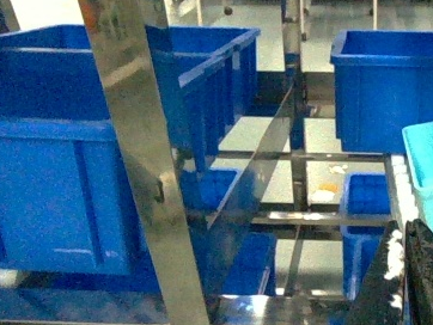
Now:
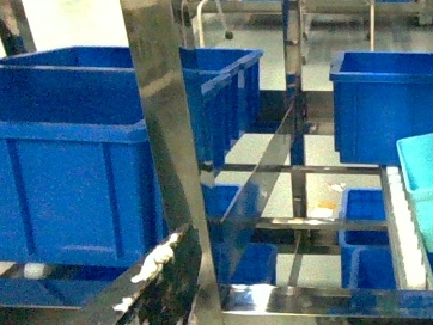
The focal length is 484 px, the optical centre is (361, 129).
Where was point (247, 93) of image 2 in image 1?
[242, 75]
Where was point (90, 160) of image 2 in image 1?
[60, 160]
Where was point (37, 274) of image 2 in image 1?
[10, 281]
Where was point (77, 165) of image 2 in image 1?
[46, 165]
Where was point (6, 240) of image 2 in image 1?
out of view
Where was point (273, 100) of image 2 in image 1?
[272, 81]
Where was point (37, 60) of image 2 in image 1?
[16, 41]
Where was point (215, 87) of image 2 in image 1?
[205, 73]
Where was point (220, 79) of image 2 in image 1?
[211, 63]
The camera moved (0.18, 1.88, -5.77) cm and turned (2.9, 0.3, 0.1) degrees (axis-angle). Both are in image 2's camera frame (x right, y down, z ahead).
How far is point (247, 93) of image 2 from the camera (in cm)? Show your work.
In image 1: (242, 75)
Lens distortion: small
Without the rotation = (242, 75) rotated by (-2.9, -0.3, -0.1) degrees = (240, 100)
Parallax in x = 240 - 247 = -7 px, too small to triangulate
Depth by eye ≈ 105.3 cm
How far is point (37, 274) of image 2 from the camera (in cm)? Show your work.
In image 1: (10, 281)
Lens distortion: small
Without the rotation = (10, 281) rotated by (-2.9, -0.3, -0.1) degrees = (0, 310)
Parallax in x = 0 - 37 = -37 px
Pixels from centre = 0 - 361 = -361 px
Depth = (focal length · move right - pixels from centre · move ahead) / parallax = (484 · 0.18 - (-361) · (-5.77)) / (-37) = (87.12 - 2082.97) / (-37) = -1995.85 / (-37) = 53.9 cm
